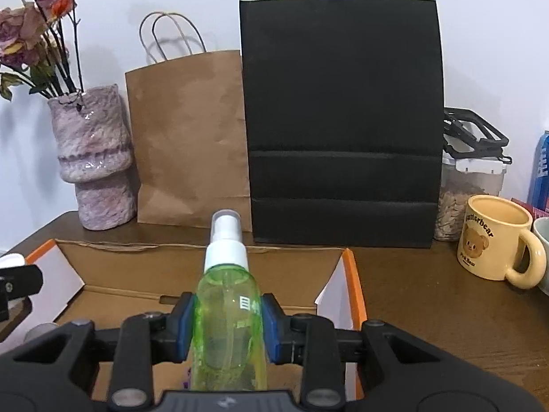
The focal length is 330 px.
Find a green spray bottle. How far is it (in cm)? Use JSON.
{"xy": [228, 340], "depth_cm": 11.6}
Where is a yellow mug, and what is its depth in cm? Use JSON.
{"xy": [494, 239], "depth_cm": 29.1}
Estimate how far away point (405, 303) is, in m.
0.307
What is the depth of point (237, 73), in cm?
44.2
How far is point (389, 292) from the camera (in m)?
0.329
